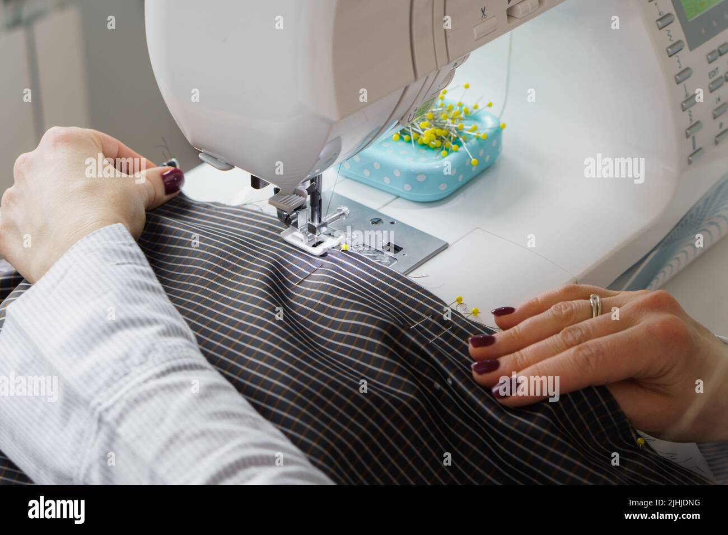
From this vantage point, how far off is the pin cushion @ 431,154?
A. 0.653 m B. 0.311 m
A.

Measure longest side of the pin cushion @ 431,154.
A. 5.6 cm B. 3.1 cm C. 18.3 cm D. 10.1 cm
D.

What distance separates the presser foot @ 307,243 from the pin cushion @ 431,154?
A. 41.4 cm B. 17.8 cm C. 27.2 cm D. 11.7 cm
D.

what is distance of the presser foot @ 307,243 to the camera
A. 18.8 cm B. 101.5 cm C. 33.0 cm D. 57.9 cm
D.

